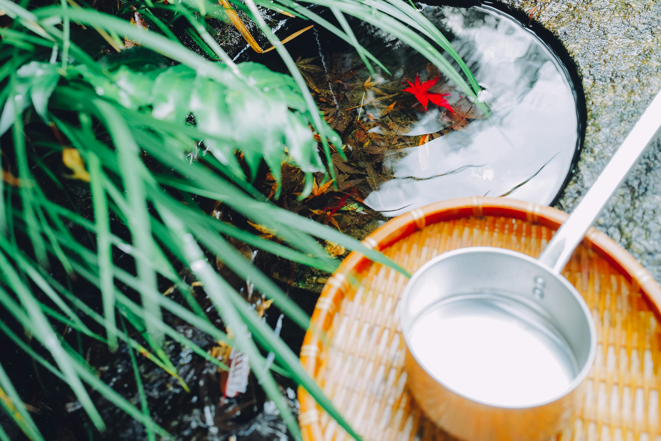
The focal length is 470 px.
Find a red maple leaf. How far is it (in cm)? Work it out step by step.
Position in the image: (426, 94)
Edge pixels: (404, 78), (453, 110)
Size in the image = √((453 − 404)² + (110 − 78)²) = 59 px
Physical size ≈ 5.0 cm
Distance = focal length × physical size ÷ size in the image = 470 × 5.0 ÷ 59 = 39.8 cm
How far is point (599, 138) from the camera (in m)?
0.344
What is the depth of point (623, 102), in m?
0.351
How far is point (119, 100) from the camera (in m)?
0.203
